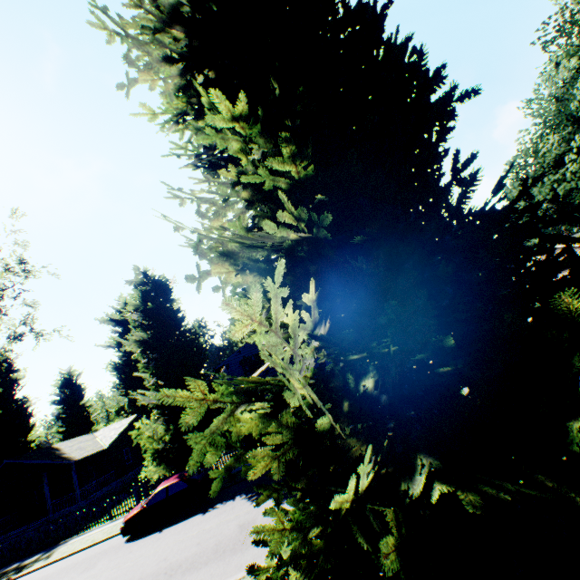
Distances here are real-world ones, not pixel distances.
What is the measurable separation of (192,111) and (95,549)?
20.8 meters

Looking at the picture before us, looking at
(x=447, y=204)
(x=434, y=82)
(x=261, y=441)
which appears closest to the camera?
(x=447, y=204)

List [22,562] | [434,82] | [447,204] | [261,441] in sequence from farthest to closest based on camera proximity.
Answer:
[22,562]
[261,441]
[434,82]
[447,204]

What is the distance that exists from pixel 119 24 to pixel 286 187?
4368 mm

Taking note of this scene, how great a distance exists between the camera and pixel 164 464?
17.8 metres

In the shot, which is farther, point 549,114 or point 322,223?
point 549,114

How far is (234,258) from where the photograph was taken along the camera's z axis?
450cm

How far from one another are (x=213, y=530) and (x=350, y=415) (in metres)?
11.5

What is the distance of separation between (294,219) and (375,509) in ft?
12.3

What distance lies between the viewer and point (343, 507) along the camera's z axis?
7.47ft

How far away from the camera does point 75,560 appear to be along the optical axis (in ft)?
47.6

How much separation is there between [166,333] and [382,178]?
65.2 ft

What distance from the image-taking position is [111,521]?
18688 millimetres

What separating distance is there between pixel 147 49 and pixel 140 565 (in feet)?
52.9

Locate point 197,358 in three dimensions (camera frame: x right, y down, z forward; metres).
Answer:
(-7.19, 5.30, 22.45)

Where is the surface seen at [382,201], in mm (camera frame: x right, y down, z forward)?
(1185, -1127, 3699)

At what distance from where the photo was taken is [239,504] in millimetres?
12969

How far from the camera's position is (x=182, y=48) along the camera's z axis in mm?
5422

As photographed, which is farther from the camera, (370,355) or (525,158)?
(525,158)

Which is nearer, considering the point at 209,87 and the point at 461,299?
the point at 461,299

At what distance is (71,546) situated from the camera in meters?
16.9

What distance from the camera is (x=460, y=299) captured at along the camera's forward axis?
10.7 ft

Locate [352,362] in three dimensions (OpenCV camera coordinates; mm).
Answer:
(787, 900, 3623)
